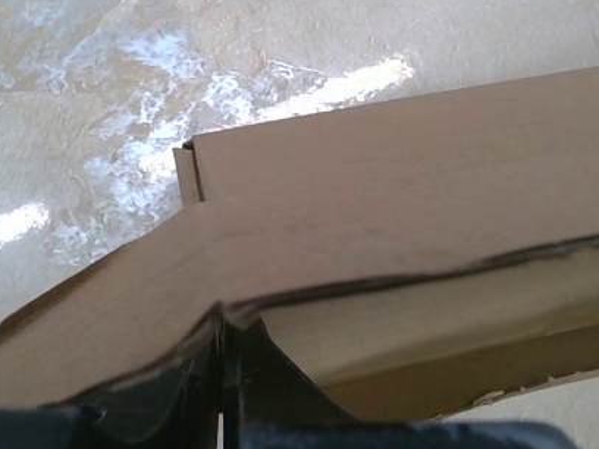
> i need the depth for the surface at [546, 357]
A. 11 centimeters B. 23 centimeters C. 2 centimeters D. 5 centimeters
B. 23 centimeters
> camera to the surface at [194, 389] longer than camera to the surface at [184, 160]?
A. No B. Yes
A. No
> Estimate how far from the lens the surface at [307, 325] is.
A. 21 centimeters B. 11 centimeters
A. 21 centimeters
> What's the as-the-crow-flies distance from the surface at [546, 357] to the surface at [194, 389]?
A. 18 centimeters B. 114 centimeters C. 62 centimeters D. 33 centimeters
A. 18 centimeters
> What depth would a depth sensor at the camera report for the surface at [291, 103]?
A. 22 centimeters B. 14 centimeters
A. 22 centimeters
> Let me know the depth of the surface at [507, 71].
A. 24 centimeters B. 12 centimeters C. 3 centimeters D. 6 centimeters
A. 24 centimeters
> is the surface at [204, 125] further away than 14 centimeters from cam
A. No B. Yes
B. Yes
